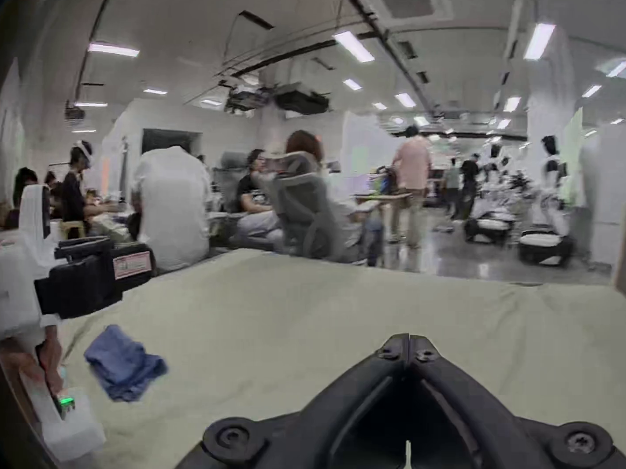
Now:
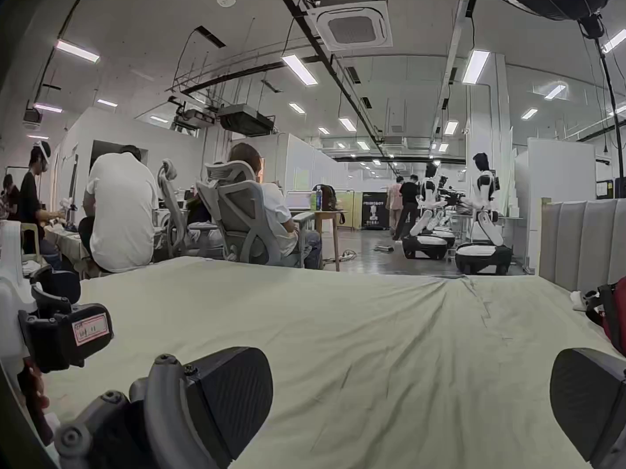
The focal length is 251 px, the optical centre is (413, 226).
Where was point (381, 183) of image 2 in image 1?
[440, 159]
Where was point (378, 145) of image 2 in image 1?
[436, 121]
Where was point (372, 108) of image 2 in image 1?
[429, 83]
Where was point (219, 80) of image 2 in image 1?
[270, 61]
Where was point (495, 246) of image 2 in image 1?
[560, 236]
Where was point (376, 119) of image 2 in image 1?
[434, 93]
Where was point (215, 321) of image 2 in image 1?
[283, 347]
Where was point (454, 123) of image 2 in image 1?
[515, 99]
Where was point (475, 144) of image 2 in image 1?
[537, 121]
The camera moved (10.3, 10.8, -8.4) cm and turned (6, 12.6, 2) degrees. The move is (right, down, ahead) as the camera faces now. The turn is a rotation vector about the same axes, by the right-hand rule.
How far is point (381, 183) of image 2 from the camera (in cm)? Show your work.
Match in image 1: (440, 159)
Lens distortion: small
Corrected for the turn = (440, 159) rotated by (-6, -12.6, -2) degrees = (383, 187)
Disparity in y = 187 - 183 = 4 px, too small to triangulate
Estimated depth: about 766.4 cm
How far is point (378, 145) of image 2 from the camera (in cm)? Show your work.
Match in image 1: (436, 121)
Lens distortion: too large to triangulate
Estimated depth: about 763.0 cm
